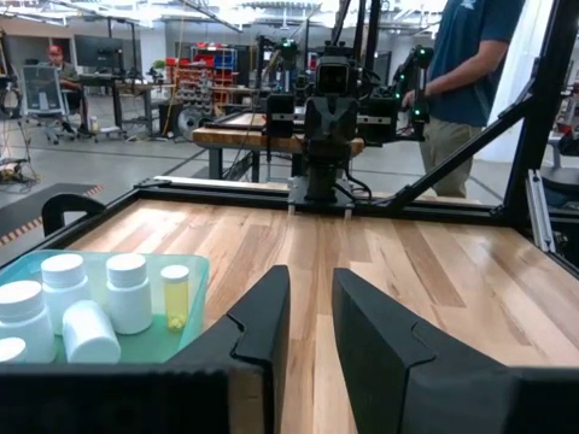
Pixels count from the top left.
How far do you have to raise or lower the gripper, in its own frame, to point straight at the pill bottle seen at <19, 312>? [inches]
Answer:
4.7 inches down
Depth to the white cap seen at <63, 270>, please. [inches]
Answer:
14.0 inches
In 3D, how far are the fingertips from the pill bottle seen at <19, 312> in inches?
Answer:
11.8 inches
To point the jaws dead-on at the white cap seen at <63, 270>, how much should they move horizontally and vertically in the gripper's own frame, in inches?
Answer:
8.2 inches to the left and 4.3 inches down
